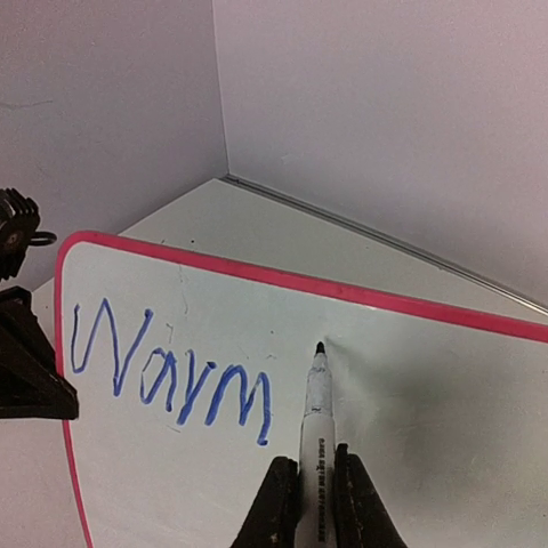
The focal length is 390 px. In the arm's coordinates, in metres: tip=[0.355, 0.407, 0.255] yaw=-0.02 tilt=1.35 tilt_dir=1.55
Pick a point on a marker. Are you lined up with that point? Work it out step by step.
Marker: pixel (315, 528)
Spot straight below the gripper: (322, 470)
Error right in the picture ≈ -0.002 m
Error up in the picture ≈ -0.019 m
Picture right, in the arm's axes = (cos(yaw), sin(yaw)) = (cos(-0.02), sin(-0.02)) = (1.000, -0.020)
Picture up, in the arm's axes = (-sin(yaw), cos(yaw)) = (0.020, 1.000)
Move = error right * picture right + error up * picture up = -0.002 * (1.000, -0.020) + (-0.019) * (0.020, 1.000) = (-0.002, -0.019) m
Goal = tip + move = (0.355, 0.407) + (-0.002, -0.019) = (0.353, 0.388) m
Distance to move = sqrt((-0.002)^2 + (-0.019)^2) = 0.019 m
Lined up (within 0.02 m)? 0.019 < 0.02, so yes
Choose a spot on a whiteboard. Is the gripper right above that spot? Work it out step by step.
Whiteboard: pixel (500, 430)
Spot straight below the gripper: (322, 470)
Error right in the picture ≈ 0.071 m
Error up in the picture ≈ 0.023 m
Picture right, in the arm's axes = (cos(yaw), sin(yaw)) = (cos(-0.02), sin(-0.02)) = (1.000, -0.020)
Picture up, in the arm's axes = (-sin(yaw), cos(yaw)) = (0.020, 1.000)
Move = error right * picture right + error up * picture up = 0.071 * (1.000, -0.020) + 0.023 * (0.020, 1.000) = (0.071, 0.022) m
Goal = tip + move = (0.355, 0.407) + (0.071, 0.022) = (0.426, 0.429) m
Distance to move = sqrt(0.071^2 + 0.022^2) = 0.074 m
Lined up (within 0.02 m)? 0.074 >= 0.02, so no
